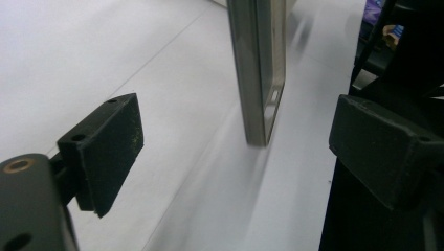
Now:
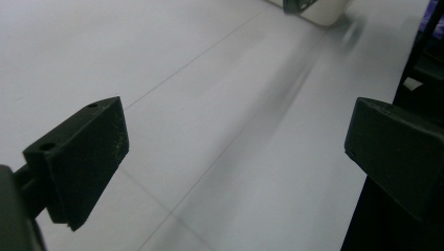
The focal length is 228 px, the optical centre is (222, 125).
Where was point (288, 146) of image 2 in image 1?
[242, 188]
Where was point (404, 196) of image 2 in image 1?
on the gripper
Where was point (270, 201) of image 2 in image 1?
out of view
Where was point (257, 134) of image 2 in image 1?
[205, 178]
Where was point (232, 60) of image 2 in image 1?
[171, 80]
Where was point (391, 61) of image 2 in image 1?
[339, 66]
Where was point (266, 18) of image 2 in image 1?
[208, 21]
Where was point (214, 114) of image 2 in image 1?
[151, 159]
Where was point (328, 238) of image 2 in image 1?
out of view
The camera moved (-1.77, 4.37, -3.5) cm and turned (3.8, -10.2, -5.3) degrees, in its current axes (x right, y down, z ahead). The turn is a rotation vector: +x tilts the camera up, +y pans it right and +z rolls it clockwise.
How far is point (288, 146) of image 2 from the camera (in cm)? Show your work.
Same point in image 1: (242, 188)
Lens distortion: small
Corrected for the turn = (242, 188) rotated by (-3.8, 10.2, 5.3) degrees = (278, 210)
Disparity in y = 210 − 146 = 64 px
Pixels from centre = 210 − 125 = 85 px
Depth = (focal length × move down − pixels from centre × move ahead) ÷ disparity = (228 × 4.37 − 85 × (-3.5)) ÷ 64 = (996.36 − (-297.5)) ÷ 64 = 1293.86 ÷ 64 = 20.2 cm
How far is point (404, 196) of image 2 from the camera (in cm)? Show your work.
Same point in image 1: it moves with the camera, so can't triangulate
Depth ≈ 5.9 cm
